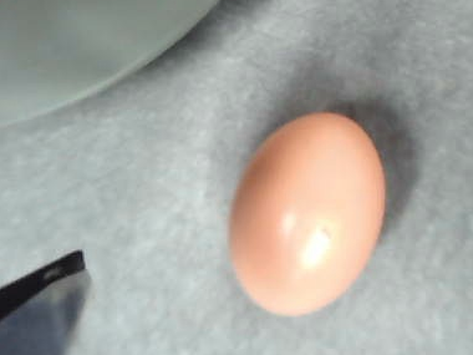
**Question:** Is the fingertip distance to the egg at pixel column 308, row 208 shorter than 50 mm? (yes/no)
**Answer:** Yes

